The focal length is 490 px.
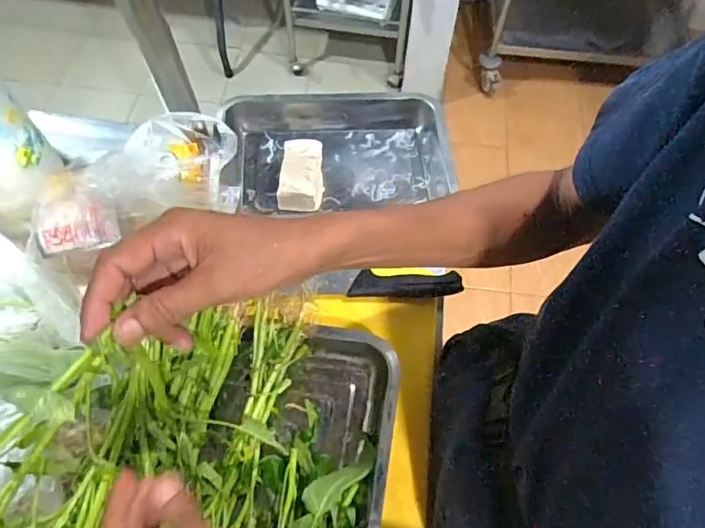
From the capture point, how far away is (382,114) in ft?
2.281

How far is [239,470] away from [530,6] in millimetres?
1631

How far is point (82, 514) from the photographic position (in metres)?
0.409

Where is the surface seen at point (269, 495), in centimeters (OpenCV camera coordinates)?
(-7.8, 22.1, 47.6)

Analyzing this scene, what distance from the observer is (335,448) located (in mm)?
495

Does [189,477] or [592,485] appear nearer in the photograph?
[592,485]

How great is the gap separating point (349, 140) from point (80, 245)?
14.09 inches

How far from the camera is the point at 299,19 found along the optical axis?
1756 millimetres

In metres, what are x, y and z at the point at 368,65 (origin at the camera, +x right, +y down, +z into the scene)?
(0.068, -0.801, 1.979)

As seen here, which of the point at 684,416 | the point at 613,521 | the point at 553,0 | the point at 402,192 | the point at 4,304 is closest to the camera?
the point at 684,416

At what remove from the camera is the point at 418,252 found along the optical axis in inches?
14.54

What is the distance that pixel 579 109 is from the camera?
1764mm

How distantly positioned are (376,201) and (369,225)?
1.074ft

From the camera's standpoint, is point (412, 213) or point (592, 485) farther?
point (412, 213)

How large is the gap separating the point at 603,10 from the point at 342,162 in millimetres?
1479

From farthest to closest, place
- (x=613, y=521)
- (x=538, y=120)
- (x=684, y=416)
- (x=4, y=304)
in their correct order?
(x=538, y=120), (x=4, y=304), (x=613, y=521), (x=684, y=416)

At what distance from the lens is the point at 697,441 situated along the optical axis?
0.207 m

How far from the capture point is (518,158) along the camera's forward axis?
1725 millimetres

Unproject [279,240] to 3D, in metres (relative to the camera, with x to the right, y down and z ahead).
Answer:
(-0.044, -0.015, 0.302)

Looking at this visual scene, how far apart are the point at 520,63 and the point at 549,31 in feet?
0.452

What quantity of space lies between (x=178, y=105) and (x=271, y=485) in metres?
0.430

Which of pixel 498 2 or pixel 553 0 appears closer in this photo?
pixel 553 0

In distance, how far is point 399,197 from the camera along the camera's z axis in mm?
655
